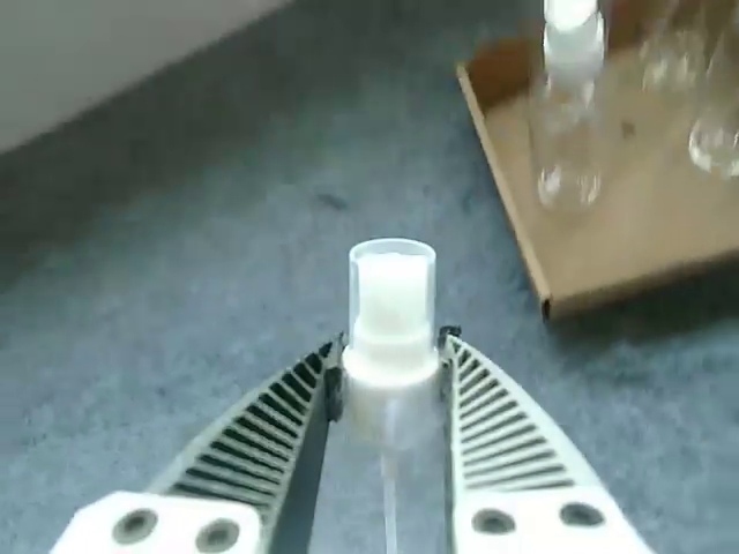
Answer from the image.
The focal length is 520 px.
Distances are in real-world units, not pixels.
A straight line from point [228, 494] to point [183, 68] would be 0.459m long.
Point [162, 344] lies at roughly 0.385m from the camera.
Point [162, 344] lies at a distance from point [299, 436] of about 0.318m.
The range from the camera to point [228, 494] is 0.085m.
Between point [299, 436] and point [433, 23], the nearer to the camera turns out to be point [299, 436].
Depth comparison of point [458, 52] and point [183, 68]: the farther is point [183, 68].
Measured from the camera, point [710, 334] is 0.270m away.
